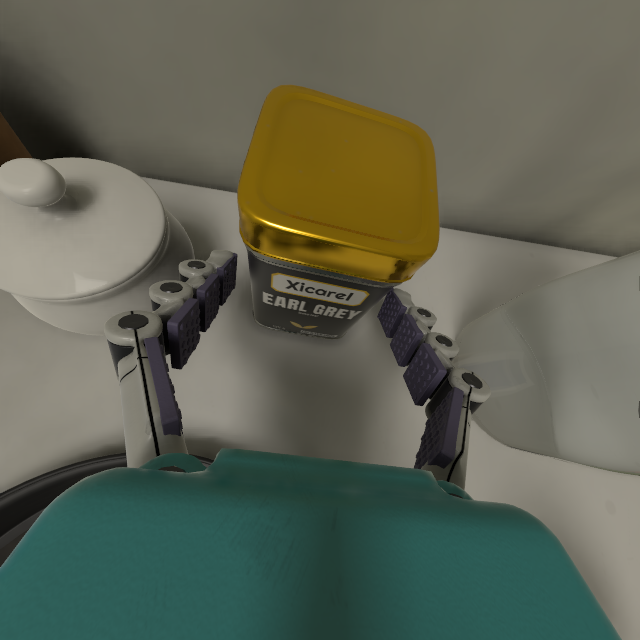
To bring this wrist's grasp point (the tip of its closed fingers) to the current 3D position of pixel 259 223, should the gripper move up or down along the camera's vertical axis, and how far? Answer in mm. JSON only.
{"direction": "up", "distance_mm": 17}

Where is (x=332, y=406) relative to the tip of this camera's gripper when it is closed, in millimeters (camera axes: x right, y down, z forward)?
(13, 76, 32)

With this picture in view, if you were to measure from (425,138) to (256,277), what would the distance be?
0.099 meters

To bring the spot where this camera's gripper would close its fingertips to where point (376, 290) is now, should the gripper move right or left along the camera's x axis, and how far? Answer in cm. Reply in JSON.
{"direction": "right", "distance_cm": 3.0}

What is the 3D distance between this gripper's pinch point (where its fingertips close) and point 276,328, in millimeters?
51

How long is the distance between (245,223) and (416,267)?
0.064 m

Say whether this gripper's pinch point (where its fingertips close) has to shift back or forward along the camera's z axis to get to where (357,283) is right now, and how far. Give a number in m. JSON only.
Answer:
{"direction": "back", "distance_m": 0.037}

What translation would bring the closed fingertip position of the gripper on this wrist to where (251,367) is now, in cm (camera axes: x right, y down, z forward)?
(-4.4, 4.8, 3.0)

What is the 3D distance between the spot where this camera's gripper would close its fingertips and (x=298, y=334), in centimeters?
5.0

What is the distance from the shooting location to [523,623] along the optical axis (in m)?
0.033

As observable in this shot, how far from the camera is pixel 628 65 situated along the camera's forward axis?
0.464 feet

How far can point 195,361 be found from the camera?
6.79 inches

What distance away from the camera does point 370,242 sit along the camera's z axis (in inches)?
3.48

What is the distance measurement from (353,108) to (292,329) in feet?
0.418

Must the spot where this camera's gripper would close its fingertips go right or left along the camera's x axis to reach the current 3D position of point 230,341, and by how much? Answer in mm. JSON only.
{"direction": "left", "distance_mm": 59}

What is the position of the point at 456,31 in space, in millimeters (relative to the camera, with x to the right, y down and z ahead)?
(70, -147, 130)

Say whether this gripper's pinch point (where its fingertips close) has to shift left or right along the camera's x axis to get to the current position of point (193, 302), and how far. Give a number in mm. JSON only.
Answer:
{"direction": "left", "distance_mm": 44}

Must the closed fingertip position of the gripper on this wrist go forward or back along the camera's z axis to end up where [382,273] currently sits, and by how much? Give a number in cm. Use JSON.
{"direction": "back", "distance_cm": 4.9}

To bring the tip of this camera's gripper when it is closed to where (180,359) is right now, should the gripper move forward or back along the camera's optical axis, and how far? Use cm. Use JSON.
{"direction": "back", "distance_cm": 5.5}

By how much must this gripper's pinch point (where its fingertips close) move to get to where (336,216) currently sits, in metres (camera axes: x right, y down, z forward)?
(0.010, -0.022, -0.059)
